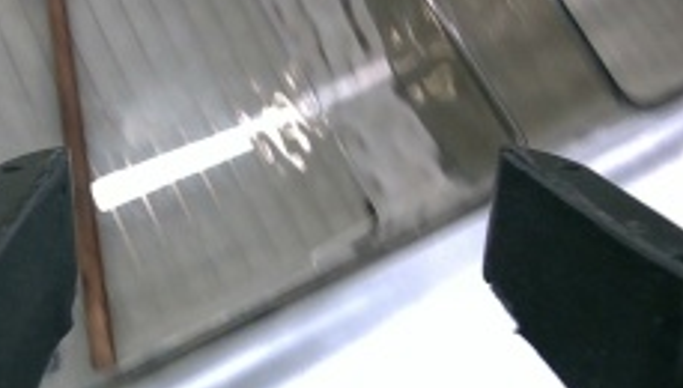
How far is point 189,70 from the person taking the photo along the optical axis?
0.21m

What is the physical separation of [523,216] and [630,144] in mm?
197

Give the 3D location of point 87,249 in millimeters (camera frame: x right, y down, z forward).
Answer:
(-74, 17, 183)

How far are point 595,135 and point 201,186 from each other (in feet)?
0.51

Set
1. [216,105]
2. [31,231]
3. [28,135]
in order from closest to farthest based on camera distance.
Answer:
[31,231] → [28,135] → [216,105]

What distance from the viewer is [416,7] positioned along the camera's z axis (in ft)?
0.83

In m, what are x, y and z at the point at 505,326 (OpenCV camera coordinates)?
(0.053, 0.044, 0.232)

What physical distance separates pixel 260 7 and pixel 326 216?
0.259 ft

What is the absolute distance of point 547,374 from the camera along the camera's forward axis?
0.763ft

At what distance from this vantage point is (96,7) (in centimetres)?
20.7

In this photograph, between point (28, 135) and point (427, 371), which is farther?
point (427, 371)

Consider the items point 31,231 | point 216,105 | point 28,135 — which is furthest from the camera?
point 216,105

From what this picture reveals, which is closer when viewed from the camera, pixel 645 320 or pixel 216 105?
pixel 645 320

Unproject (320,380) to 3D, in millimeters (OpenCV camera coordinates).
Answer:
(-7, 57, 204)

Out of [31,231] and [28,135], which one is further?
[28,135]

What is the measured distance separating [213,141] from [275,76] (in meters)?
0.03

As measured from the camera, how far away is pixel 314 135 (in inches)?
8.82

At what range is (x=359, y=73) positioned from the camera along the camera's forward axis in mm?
237

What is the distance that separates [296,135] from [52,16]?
0.09m

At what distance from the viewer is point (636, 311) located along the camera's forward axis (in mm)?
81

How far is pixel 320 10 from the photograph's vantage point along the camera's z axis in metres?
0.24

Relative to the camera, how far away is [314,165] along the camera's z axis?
0.22m
